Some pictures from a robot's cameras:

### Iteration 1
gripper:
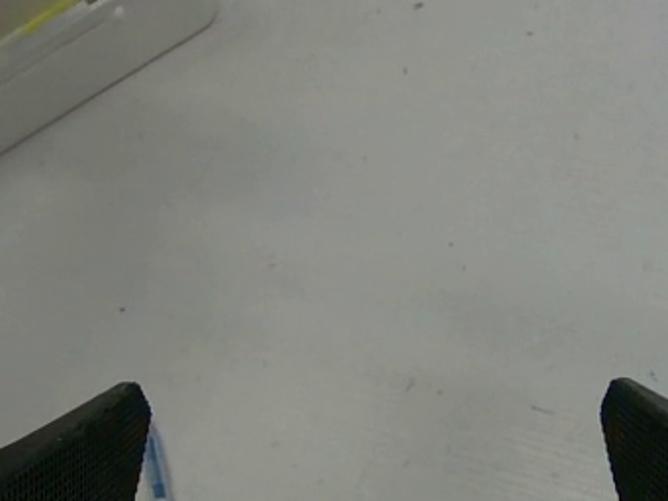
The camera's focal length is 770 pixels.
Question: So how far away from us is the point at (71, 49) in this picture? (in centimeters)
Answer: 46.4 centimetres

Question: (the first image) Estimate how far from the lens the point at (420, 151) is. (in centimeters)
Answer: 42.3 centimetres

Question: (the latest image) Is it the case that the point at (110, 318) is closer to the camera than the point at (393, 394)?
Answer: no


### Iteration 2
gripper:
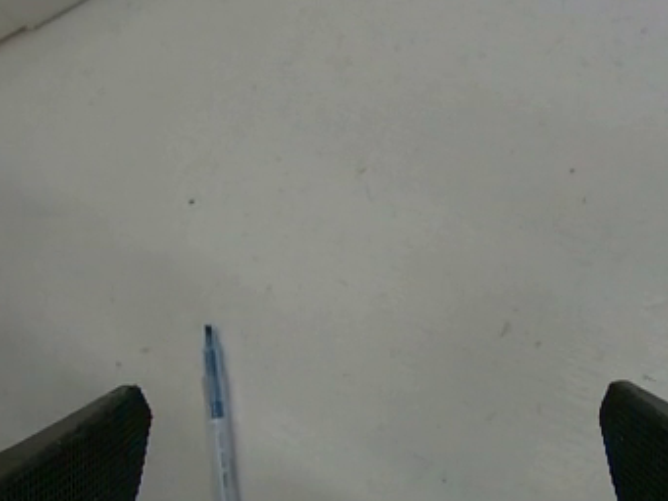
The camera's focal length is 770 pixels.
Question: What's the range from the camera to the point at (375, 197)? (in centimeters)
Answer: 35.8 centimetres


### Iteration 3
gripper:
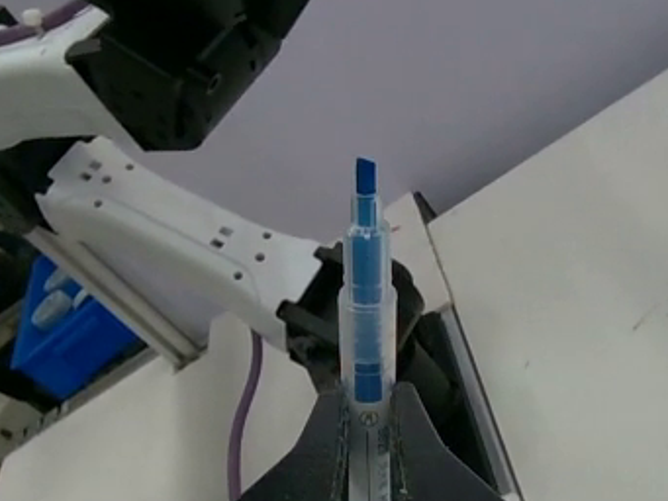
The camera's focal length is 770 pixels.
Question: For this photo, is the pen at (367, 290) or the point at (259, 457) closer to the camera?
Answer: the pen at (367, 290)

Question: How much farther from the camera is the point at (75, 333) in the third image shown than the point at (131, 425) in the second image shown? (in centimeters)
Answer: 91.5 centimetres

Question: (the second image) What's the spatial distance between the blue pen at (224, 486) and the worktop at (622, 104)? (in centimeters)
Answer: 24.2 centimetres

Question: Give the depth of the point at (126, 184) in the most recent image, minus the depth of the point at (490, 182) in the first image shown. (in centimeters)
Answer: 11.8 centimetres

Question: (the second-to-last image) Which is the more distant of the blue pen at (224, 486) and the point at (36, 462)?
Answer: the blue pen at (224, 486)

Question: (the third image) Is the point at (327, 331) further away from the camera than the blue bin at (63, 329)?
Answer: no

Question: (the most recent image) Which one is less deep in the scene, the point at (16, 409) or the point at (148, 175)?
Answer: the point at (148, 175)

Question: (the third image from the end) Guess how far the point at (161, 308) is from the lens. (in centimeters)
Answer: 42.2 centimetres

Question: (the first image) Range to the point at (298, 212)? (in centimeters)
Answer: 42.6 centimetres

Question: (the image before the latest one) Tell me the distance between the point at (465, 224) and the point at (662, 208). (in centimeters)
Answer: 8.4 centimetres

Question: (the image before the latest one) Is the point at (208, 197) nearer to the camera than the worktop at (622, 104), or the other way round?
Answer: the worktop at (622, 104)

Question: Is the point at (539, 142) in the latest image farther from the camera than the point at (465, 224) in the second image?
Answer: yes

